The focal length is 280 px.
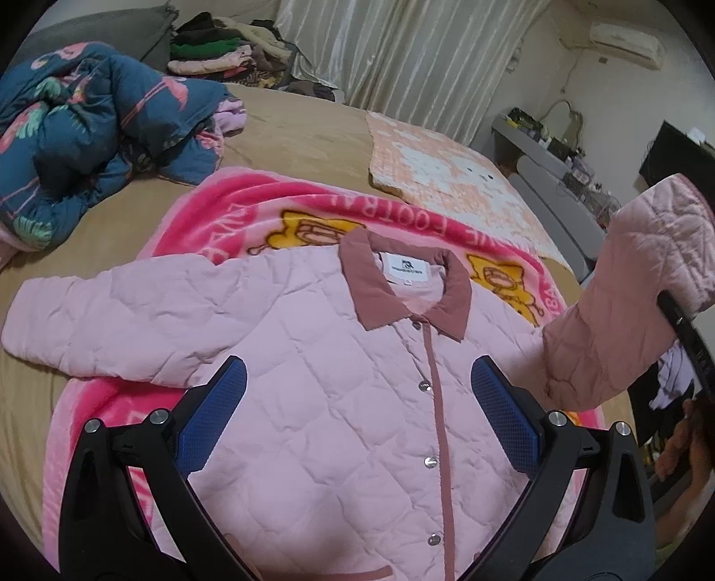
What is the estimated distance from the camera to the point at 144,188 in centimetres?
46.7

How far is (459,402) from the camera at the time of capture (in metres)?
0.322

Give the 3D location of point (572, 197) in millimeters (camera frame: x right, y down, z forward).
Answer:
(1438, -582, 1358)

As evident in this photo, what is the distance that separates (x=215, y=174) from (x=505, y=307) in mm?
651

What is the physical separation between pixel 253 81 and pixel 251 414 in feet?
6.406

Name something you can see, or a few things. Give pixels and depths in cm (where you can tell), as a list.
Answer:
- pink quilted jacket (322,393): 28.6 cm
- peach checked cloth (446,165): 101.8 cm
- dusty-rose collar (376,299): 39.0 cm
- dark blue flamingo-print quilt (76,128)
- bright pink blanket (249,210): 46.5 cm

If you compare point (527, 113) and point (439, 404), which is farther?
point (527, 113)

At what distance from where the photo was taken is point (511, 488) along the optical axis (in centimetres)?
24.4

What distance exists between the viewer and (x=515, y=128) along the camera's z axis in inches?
76.74

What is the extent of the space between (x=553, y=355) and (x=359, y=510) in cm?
40.4

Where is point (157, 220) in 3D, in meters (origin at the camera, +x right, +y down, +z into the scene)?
(-0.389, -0.125, 0.422)

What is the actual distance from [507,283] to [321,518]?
0.582 meters

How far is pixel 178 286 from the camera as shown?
0.958ft

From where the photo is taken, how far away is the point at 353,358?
0.328 meters

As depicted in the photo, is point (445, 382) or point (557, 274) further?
point (557, 274)

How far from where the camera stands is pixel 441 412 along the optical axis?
1.007 feet

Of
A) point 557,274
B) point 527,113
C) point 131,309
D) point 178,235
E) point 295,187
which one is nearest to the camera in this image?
point 131,309

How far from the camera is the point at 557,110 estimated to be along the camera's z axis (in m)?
1.761
